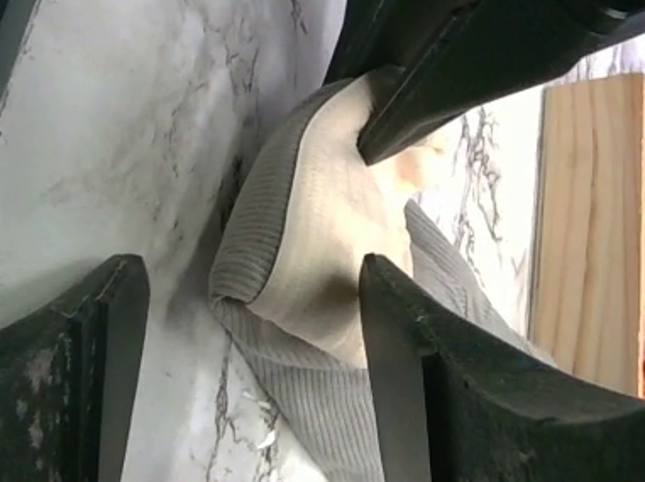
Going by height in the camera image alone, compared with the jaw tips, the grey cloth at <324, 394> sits lower.
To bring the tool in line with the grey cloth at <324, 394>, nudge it right.
